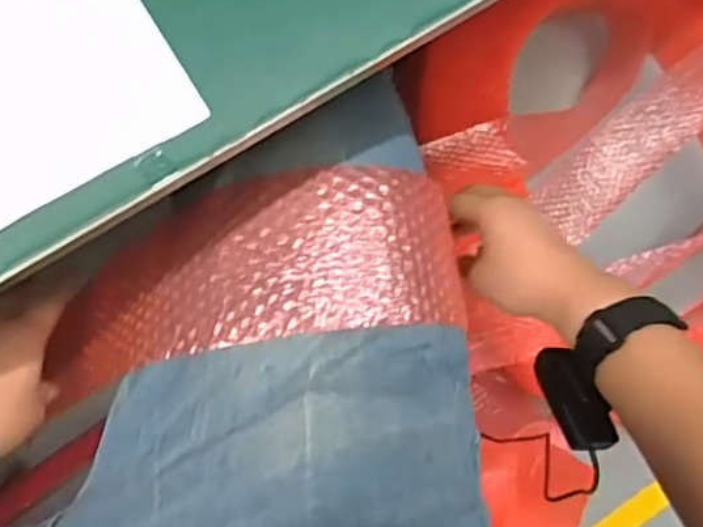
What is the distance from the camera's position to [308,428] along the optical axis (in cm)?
39.4

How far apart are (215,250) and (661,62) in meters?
0.811

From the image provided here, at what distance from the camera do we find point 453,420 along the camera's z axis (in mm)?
428

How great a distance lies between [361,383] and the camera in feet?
1.331

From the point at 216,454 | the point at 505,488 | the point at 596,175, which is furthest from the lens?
the point at 596,175

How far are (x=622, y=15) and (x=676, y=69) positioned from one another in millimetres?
107

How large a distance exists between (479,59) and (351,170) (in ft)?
1.907

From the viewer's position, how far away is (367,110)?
475 millimetres

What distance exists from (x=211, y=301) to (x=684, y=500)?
28.1 cm

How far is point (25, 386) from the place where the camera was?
1.487ft

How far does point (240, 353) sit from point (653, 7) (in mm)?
862

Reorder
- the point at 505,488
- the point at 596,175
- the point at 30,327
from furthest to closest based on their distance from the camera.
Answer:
the point at 596,175
the point at 505,488
the point at 30,327

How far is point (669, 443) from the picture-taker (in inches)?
16.17

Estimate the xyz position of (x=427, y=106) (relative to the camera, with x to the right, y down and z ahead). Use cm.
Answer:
(9.8, -20.3, 97.3)

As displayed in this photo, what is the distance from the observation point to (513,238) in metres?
0.501

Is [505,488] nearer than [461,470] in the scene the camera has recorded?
No

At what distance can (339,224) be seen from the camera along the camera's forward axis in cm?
44.0

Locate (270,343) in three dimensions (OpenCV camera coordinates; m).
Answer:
(-0.046, 0.045, 0.428)

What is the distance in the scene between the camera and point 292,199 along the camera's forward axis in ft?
1.457

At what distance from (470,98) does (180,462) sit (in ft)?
2.269

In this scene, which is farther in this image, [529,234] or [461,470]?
[529,234]

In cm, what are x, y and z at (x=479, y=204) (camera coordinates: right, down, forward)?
(8.9, -4.1, 52.3)

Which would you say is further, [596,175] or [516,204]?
[596,175]
